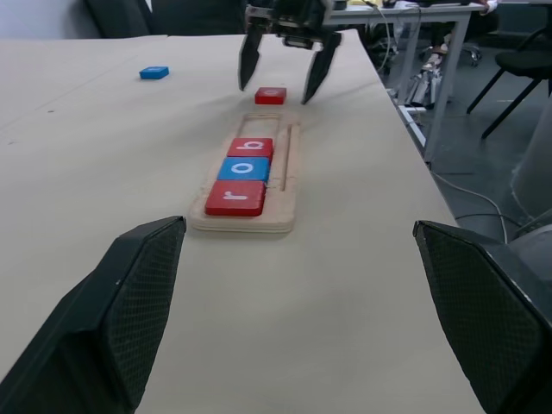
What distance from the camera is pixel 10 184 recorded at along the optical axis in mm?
244

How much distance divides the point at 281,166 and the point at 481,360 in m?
0.18

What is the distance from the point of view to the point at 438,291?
0.09m

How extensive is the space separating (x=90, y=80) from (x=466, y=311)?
0.52 metres

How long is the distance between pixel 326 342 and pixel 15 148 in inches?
12.28

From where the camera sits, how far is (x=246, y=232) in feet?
0.63

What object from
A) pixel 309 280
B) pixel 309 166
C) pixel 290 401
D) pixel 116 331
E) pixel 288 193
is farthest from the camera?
pixel 309 166

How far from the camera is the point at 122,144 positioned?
290 millimetres

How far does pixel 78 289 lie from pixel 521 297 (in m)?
0.08

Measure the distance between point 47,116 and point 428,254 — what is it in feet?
1.30

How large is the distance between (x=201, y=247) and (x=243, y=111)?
19.8cm

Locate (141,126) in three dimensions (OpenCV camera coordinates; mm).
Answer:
(-127, -78, 320)

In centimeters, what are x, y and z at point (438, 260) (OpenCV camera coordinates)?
(4.3, 1.4, 9.0)

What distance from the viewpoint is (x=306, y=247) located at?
181 mm

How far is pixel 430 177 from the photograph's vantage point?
233 mm

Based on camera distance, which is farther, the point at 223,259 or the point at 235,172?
the point at 235,172

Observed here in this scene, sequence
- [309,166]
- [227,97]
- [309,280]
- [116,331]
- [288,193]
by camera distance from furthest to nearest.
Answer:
[227,97] > [309,166] > [288,193] > [309,280] > [116,331]

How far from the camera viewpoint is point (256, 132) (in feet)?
0.95

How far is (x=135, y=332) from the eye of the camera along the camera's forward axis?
0.222ft

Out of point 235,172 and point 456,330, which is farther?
point 235,172

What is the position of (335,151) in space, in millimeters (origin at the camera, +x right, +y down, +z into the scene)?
(47, -46, 268)

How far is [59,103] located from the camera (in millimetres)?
383

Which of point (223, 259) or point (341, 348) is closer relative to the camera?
point (341, 348)
